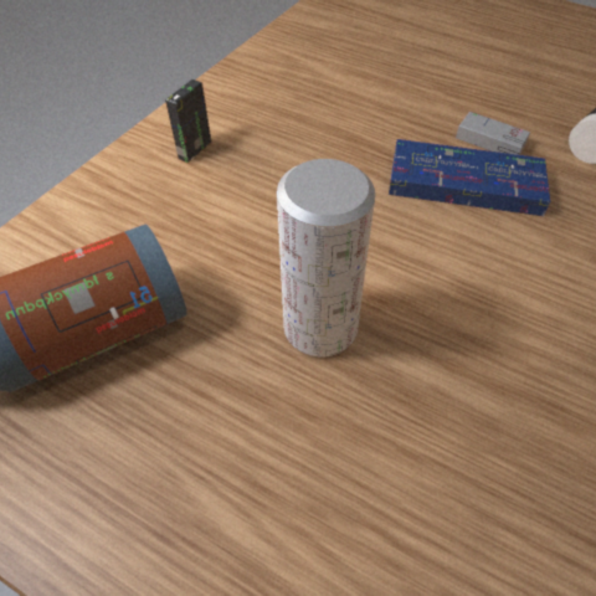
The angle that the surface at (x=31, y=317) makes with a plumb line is 54°.
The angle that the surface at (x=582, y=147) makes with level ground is 90°.
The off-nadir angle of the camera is 38°.
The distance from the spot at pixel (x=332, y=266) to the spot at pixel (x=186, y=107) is 25.4 centimeters.
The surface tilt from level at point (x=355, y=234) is 90°.
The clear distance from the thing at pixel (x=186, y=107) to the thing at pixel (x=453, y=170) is 17.4 centimeters.
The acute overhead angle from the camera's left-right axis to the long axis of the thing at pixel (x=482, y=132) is 32°.
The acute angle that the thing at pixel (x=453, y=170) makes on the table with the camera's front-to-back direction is 78°.
